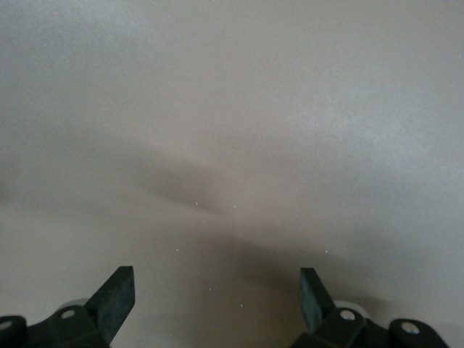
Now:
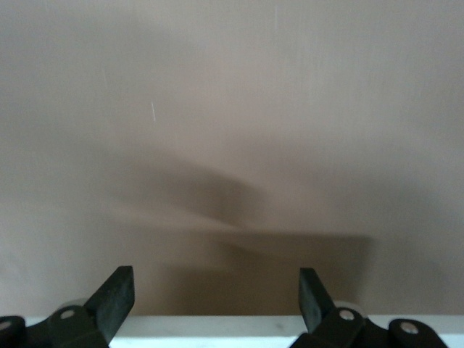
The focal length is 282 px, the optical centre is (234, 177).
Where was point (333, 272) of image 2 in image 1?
out of view
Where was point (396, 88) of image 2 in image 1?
[401, 290]
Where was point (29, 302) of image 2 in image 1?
out of view
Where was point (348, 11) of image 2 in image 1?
[370, 255]
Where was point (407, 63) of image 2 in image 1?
[408, 277]
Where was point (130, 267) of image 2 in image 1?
on the gripper
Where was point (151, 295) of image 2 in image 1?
out of view
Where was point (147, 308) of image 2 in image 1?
out of view
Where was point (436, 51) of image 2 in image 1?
[425, 270]
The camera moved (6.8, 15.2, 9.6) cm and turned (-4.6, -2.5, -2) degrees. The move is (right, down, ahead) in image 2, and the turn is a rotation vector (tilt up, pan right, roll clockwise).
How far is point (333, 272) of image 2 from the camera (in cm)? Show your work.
Match in image 1: out of view, so can't triangulate
Depth by eye ~ 23.4 cm
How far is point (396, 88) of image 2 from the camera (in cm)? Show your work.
Match in image 1: (401, 290)
Lens distortion: small
Without the rotation = (401, 290) rotated by (4.6, 2.5, 2) degrees = (409, 273)
Disparity in y = 273 - 88 = 185 px
Pixels from centre = 273 - 177 = 96 px
Depth = (focal length * move down - pixels from centre * move ahead) / disparity = (282 * 15.2 - 96 * 9.6) / 185 = (4286.4 - 921.6) / 185 = 3364.8 / 185 = 18.2 cm
